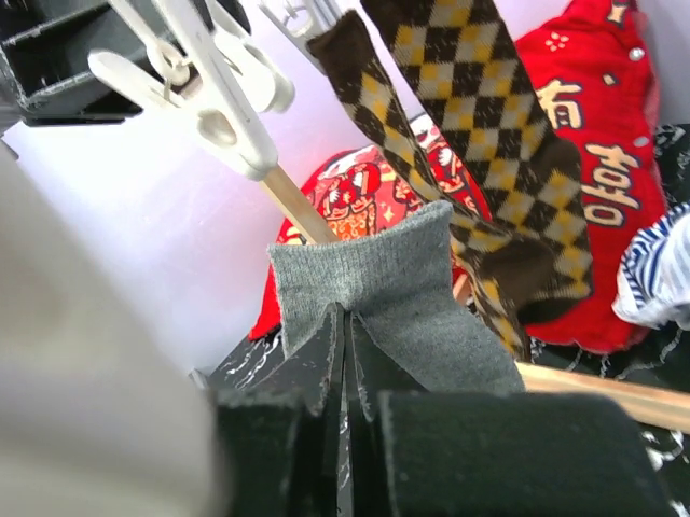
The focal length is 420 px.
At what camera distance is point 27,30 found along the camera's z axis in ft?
0.523

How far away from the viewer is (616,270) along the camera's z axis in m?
0.444

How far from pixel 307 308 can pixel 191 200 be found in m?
0.752

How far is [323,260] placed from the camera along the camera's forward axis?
0.137m

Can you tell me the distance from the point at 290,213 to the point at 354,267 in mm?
264

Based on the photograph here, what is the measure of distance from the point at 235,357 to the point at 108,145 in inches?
17.71

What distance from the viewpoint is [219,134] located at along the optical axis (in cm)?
14.2

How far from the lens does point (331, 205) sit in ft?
2.288

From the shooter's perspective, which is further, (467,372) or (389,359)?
(467,372)

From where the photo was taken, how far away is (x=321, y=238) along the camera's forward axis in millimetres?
415

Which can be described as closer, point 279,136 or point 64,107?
point 64,107

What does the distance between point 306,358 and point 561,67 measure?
0.556 meters

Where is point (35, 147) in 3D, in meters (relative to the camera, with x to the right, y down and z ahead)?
(-0.510, -0.189, 0.678)

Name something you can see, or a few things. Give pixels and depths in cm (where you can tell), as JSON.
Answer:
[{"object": "checkered sock", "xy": [474, 141]}, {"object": "plain grey sock", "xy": [399, 284], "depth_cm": 14.4}, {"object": "free white clip", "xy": [217, 102]}]

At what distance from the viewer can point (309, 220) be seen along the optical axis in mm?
403

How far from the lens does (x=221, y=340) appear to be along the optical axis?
3.002 feet

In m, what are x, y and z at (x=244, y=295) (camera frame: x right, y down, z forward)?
(-0.228, 0.071, 0.918)

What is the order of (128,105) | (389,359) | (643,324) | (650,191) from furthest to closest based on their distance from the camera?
(650,191) > (643,324) > (128,105) > (389,359)
